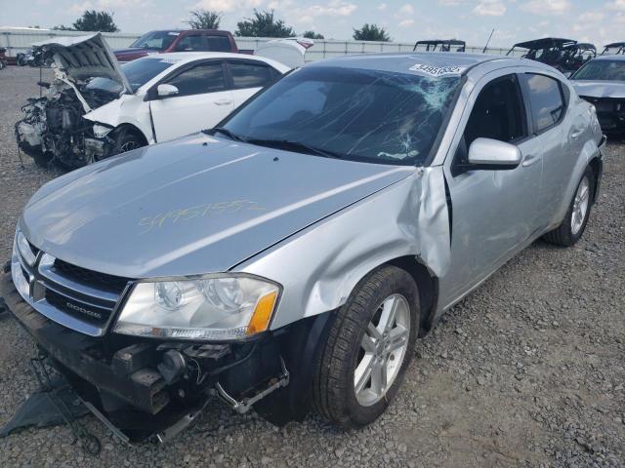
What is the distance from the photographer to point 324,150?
9.11 feet

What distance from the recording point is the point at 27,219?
7.88 feet

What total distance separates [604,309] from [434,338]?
134 cm

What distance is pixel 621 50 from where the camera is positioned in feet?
61.3

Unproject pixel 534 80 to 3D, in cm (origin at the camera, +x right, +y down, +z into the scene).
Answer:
(156, -108, 364)

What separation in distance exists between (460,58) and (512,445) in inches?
90.7

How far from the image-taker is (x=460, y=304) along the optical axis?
3611 mm

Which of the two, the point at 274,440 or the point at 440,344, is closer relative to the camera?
the point at 274,440

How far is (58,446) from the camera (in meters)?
2.26

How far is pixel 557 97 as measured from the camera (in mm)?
3967

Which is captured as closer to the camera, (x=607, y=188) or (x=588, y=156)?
(x=588, y=156)

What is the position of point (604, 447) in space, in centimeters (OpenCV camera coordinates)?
(131, 96, 234)

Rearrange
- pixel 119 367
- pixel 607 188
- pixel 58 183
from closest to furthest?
pixel 119 367 → pixel 58 183 → pixel 607 188

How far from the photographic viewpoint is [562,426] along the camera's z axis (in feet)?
8.08

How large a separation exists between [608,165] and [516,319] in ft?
19.0

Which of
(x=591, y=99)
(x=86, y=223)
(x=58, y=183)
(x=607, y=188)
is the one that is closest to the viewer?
(x=86, y=223)

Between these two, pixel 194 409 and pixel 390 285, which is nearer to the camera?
pixel 194 409

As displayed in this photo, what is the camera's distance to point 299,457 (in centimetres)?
225

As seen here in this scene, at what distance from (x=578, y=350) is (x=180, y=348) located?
246 centimetres

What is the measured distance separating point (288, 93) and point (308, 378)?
2076 mm

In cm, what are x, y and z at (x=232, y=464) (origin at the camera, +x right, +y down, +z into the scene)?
(-34, 97, 220)

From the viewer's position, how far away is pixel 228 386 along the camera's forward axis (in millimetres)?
1878

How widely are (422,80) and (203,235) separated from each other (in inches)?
68.4
